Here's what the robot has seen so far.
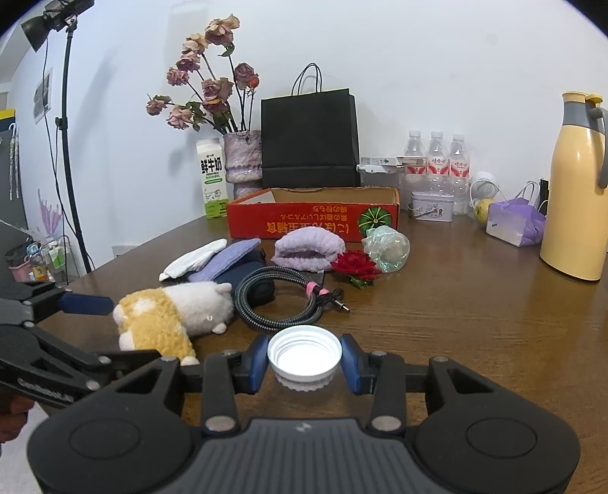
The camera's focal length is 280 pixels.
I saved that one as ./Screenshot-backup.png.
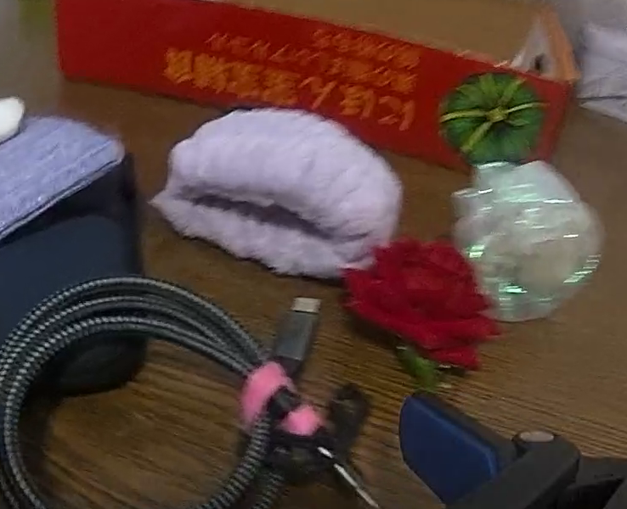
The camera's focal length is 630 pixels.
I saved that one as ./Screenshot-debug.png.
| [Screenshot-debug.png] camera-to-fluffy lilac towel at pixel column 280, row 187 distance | 23.4 cm |
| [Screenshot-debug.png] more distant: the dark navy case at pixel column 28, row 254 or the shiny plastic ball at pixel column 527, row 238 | The shiny plastic ball |
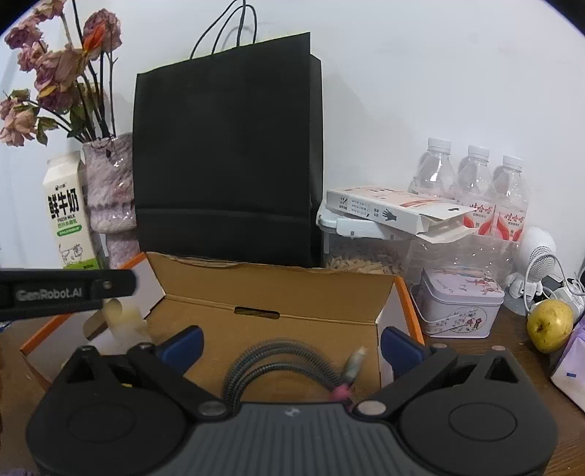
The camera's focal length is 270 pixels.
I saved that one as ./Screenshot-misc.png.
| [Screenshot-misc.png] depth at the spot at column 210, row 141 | 27.9 cm |
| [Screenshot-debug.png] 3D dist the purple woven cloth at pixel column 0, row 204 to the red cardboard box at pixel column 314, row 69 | 20.5 cm |
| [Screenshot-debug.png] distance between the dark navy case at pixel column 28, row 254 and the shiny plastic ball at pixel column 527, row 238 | 18.7 cm |
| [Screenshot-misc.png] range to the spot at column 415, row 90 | 29.6 cm |
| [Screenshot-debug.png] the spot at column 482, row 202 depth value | 26.1 cm |
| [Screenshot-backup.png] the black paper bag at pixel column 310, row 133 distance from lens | 66.1 cm |
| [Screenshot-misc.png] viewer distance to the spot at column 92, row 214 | 33.9 cm |
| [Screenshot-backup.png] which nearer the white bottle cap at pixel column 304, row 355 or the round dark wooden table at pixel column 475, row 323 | The white bottle cap |
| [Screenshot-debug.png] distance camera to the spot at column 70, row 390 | 19.1 cm |
